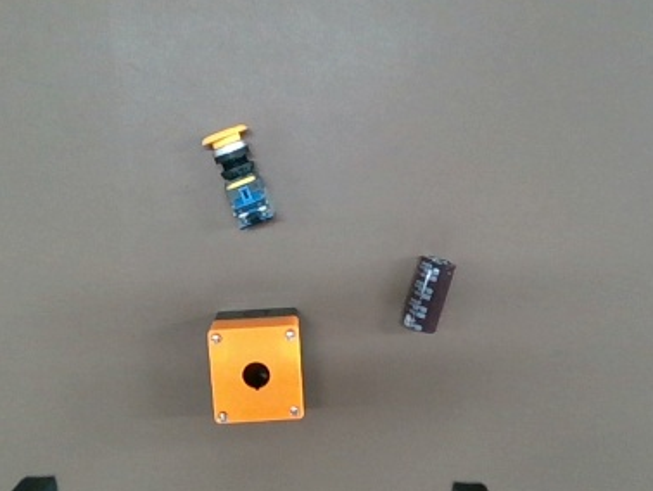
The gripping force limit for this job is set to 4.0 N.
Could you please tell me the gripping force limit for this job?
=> The gripping force limit is 4.0 N.
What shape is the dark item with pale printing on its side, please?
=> It is shaped like a cylinder.
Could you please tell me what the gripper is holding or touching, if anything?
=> The gripper does not appear to be holding or touching any object.
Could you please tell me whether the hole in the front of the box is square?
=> No, the hole is round.
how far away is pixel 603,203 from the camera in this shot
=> about 22.9 in
